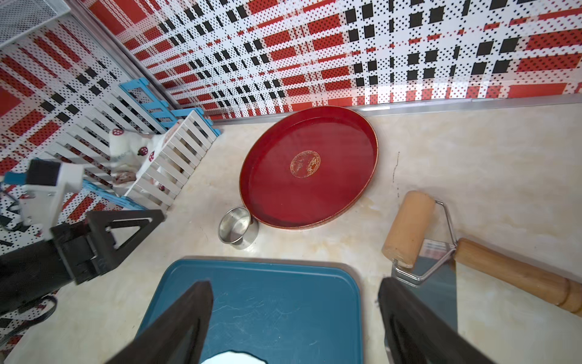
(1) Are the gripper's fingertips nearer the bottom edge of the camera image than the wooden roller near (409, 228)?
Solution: Yes
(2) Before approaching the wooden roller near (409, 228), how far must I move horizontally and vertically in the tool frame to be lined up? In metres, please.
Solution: 0.154 metres right, 0.089 metres down
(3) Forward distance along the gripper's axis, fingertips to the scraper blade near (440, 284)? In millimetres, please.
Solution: 114 millimetres
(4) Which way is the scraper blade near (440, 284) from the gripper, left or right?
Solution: Right
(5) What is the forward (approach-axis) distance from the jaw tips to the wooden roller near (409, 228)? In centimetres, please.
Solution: 15.4 centimetres
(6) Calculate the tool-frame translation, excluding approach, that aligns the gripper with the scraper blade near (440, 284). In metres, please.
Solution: 0.186 metres right, 0.139 metres down
